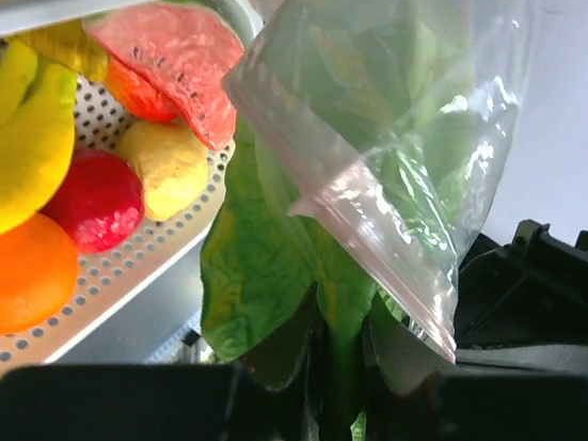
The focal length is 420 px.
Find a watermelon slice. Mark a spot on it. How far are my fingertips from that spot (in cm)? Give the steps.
Where the fingertips would meet: pixel (343, 288), depth ≈ 14.9 cm
Watermelon slice: pixel (178, 47), depth ≈ 25.1 cm
Ahead = object depth - fingertip depth = 25.1 - 14.9 = 10.2 cm
Right of the fingertips ≈ -10.1 cm
Down from the fingertips ≈ -13.3 cm
Distance = √(ahead² + right² + down²) = √(10.2² + (-10.1)² + (-13.3)²) = 19.6 cm
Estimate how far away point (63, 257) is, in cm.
25.3
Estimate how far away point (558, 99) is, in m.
0.605
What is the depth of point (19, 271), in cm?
22.7
